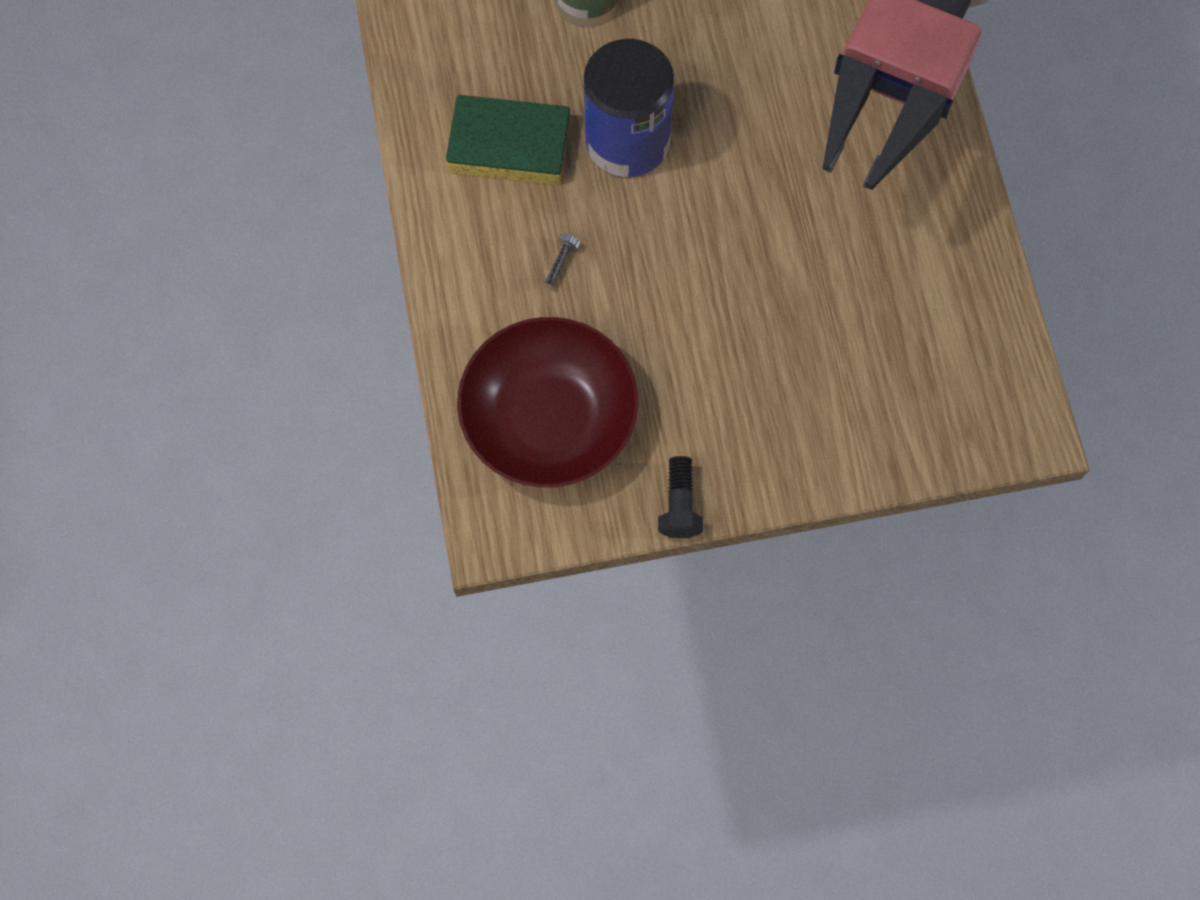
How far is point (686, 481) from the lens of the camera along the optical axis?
1.29 metres

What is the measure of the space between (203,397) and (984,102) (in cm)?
118.1

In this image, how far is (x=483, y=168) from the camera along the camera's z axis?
1388mm

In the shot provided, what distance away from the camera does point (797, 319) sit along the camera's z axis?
53.59 inches

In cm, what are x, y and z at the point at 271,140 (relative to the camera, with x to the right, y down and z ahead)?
(-47.1, -44.4, 231.1)

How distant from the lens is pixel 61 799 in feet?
6.65

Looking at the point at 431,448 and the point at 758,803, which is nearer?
the point at 431,448

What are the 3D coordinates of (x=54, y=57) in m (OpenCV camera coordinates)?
(-0.798, -0.574, 2.356)

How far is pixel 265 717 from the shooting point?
6.744 ft

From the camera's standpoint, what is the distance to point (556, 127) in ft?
4.56

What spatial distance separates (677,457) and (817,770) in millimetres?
858

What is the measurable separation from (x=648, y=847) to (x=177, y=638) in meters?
0.66

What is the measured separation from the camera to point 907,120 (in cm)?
125.7

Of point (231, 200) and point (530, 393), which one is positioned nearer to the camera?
point (530, 393)

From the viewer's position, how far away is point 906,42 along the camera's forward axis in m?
1.27

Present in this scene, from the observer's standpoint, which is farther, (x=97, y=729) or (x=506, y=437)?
(x=97, y=729)

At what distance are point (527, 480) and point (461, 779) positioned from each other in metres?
0.85
